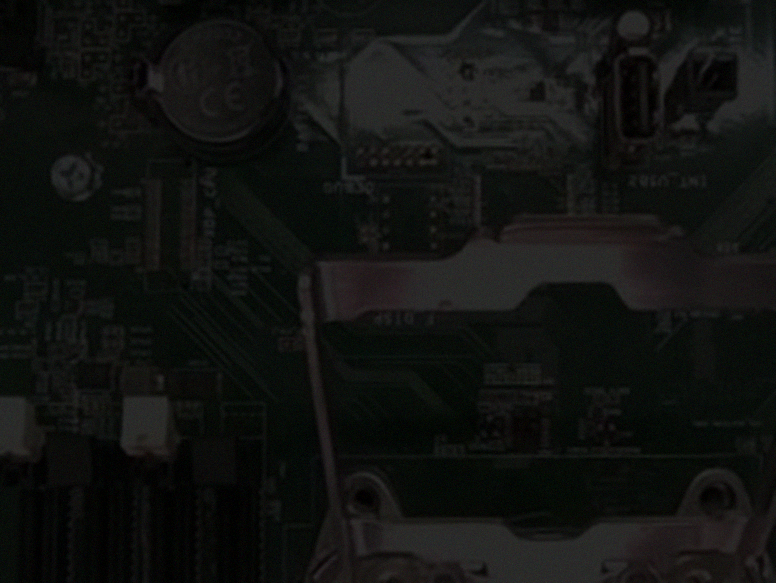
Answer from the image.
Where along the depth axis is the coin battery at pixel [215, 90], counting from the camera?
Approx. 164 millimetres
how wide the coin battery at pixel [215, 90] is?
Approx. 24 millimetres
